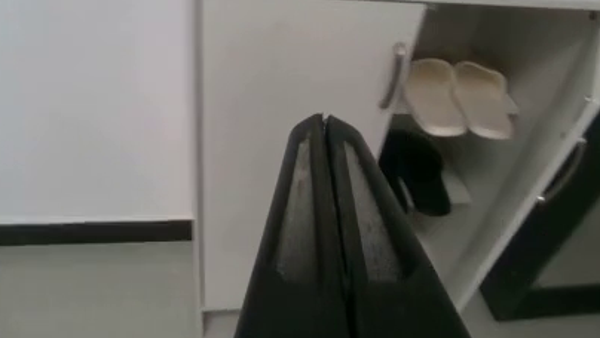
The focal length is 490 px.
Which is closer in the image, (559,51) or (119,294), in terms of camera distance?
(559,51)

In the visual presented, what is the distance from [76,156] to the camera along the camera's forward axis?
891 mm

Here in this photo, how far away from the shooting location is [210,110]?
0.524 meters

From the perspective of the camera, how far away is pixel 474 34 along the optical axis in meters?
0.831

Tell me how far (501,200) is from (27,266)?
0.913 metres

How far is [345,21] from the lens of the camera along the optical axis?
1.582ft

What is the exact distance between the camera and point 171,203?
102.0cm

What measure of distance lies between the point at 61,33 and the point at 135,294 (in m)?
0.532

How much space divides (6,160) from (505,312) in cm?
102.1

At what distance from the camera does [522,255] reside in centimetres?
96.0

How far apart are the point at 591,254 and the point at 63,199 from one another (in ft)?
3.324

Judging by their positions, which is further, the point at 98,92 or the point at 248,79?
the point at 98,92

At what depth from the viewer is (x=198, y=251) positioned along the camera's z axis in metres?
0.679

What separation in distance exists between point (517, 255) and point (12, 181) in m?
0.988

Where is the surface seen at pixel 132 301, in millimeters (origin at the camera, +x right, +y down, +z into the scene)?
(-337, 266, 974)

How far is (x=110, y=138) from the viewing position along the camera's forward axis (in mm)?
876

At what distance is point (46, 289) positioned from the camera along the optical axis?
96.4cm

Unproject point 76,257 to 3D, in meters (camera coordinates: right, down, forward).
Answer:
(-0.472, 0.186, 1.015)

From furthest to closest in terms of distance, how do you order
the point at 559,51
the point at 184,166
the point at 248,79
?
the point at 184,166
the point at 559,51
the point at 248,79

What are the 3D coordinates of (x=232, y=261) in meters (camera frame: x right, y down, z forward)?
(-0.102, 0.138, 0.730)

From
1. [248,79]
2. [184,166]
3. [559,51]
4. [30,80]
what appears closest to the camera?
[248,79]

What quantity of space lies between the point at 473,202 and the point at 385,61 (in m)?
0.411

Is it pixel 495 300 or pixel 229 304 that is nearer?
pixel 229 304
